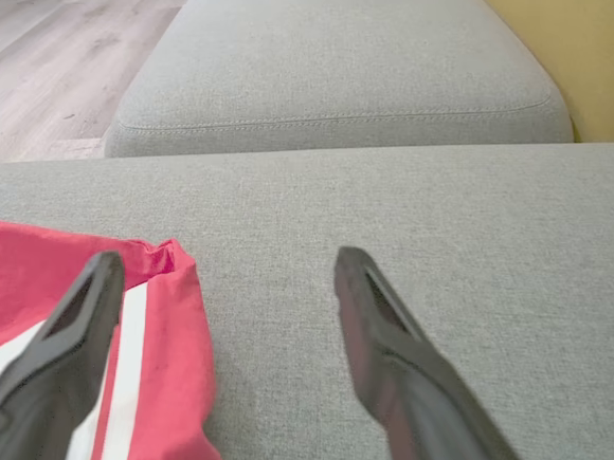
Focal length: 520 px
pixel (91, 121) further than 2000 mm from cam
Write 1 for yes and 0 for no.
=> 0
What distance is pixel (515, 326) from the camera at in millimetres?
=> 288 mm
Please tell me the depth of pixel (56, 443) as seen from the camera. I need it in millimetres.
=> 69 mm
